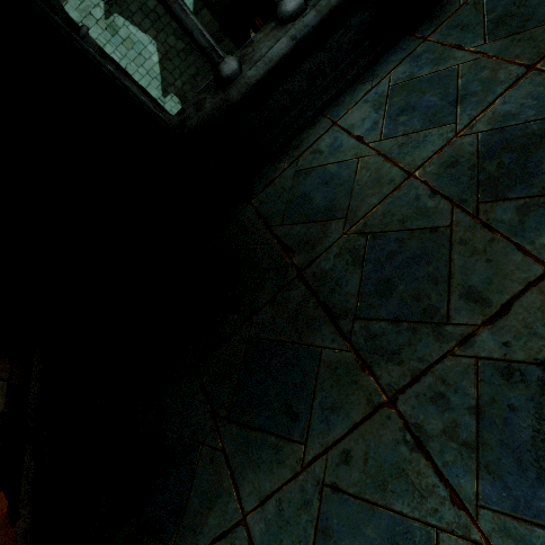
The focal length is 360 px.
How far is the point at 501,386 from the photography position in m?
2.17

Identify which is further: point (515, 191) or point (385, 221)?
point (385, 221)

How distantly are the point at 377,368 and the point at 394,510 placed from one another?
0.83 m

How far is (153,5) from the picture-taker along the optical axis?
11.9m

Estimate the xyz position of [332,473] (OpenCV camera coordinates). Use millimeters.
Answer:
(416, 1343, 2542)

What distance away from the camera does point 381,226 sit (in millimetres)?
3121

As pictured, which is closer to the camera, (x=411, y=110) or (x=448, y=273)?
(x=448, y=273)

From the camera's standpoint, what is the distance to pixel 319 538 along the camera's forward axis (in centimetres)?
244

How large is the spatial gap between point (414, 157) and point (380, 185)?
41 centimetres

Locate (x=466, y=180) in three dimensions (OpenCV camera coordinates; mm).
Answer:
(1601, -759, 2830)

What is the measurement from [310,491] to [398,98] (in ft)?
12.1

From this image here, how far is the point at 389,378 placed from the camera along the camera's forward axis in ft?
8.43

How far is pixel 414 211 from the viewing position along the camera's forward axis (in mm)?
2992

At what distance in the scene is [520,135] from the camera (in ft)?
8.91

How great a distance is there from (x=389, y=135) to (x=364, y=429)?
2710mm

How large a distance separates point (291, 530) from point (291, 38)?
14.2ft

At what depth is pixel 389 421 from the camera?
2.46 m

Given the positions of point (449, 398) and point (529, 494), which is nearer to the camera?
point (529, 494)

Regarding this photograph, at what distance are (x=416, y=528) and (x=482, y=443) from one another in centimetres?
62

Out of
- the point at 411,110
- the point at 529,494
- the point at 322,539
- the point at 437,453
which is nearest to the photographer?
the point at 529,494

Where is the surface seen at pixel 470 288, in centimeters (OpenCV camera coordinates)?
(140, 11, 249)

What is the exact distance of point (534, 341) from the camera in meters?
2.16

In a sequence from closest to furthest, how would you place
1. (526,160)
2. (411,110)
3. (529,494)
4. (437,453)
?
(529,494) < (437,453) < (526,160) < (411,110)
